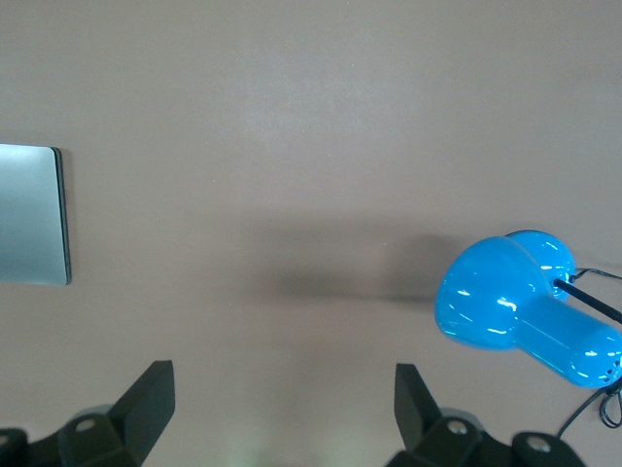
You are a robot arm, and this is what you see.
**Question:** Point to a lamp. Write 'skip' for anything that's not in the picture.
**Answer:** (525, 311)

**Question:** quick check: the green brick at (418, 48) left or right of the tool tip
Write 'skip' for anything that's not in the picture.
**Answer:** skip

